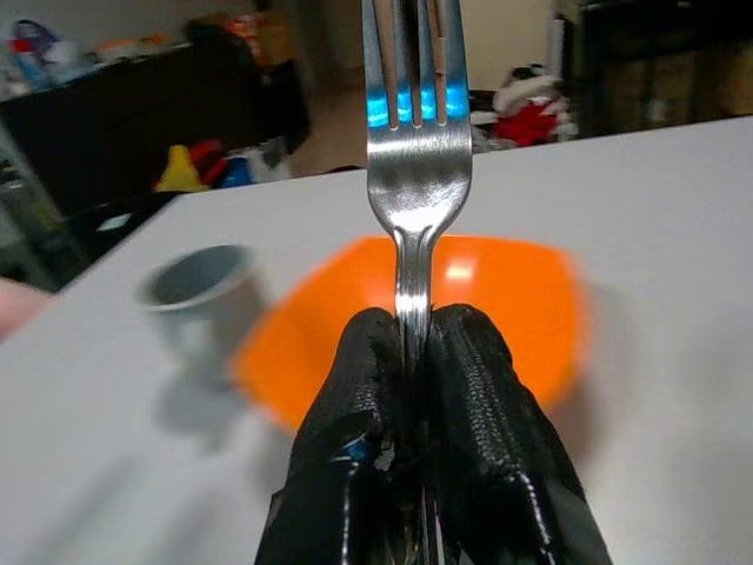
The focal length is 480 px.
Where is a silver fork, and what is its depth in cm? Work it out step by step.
Pixel: (419, 158)
Endpoints: (374, 211), (460, 209)
Size in the image = sqrt((460 - 374)^2 + (211 - 209)^2) = 86 px
Actual size: about 2.0 cm
Depth = focal length * actual size / size in the image = 480 * 2.0 / 86 = 11.2 cm
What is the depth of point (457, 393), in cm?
6.9
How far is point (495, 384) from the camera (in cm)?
6.8
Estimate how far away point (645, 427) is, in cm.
25.2
